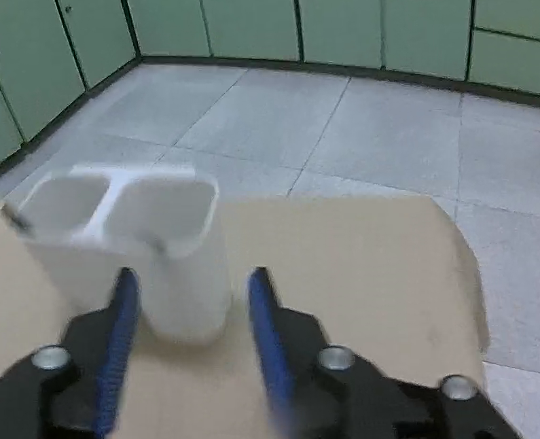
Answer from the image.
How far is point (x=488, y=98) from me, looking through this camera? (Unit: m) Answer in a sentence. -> The depth of point (x=488, y=98) is 1.6 m.
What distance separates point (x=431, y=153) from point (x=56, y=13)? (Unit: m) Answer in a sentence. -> As the crow flies, point (x=431, y=153) to point (x=56, y=13) is 1.7 m.
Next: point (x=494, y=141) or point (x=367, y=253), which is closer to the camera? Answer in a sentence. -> Between point (x=494, y=141) and point (x=367, y=253), the one that comes first in depth is point (x=367, y=253).
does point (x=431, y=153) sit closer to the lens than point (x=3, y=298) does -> no
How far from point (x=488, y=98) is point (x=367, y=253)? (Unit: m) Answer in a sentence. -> A string stretched from point (x=367, y=253) to point (x=488, y=98) would measure 1.5 m.
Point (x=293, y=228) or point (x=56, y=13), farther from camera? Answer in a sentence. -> Between point (x=293, y=228) and point (x=56, y=13), the one lying at greater depth is point (x=56, y=13).
